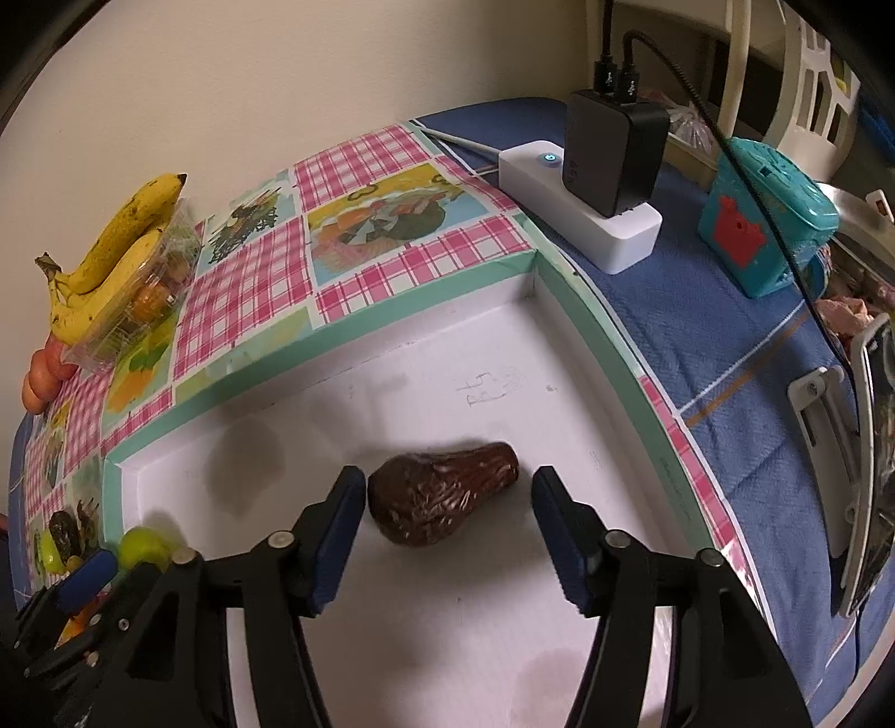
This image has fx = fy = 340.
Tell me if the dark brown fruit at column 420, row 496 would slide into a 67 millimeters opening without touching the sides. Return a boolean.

True

